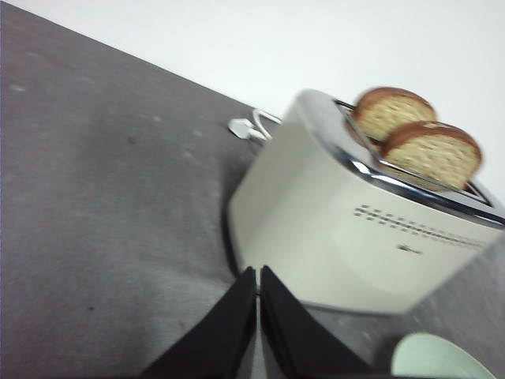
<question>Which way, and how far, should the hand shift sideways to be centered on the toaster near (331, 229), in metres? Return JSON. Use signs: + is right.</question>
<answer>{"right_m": 0.061}</answer>
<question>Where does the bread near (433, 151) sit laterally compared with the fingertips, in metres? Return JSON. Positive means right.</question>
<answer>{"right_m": 0.151}</answer>
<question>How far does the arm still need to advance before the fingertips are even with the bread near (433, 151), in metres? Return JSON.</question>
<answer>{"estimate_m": 0.201}</answer>
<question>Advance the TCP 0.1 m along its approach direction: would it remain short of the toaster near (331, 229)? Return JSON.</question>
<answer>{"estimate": true}</answer>
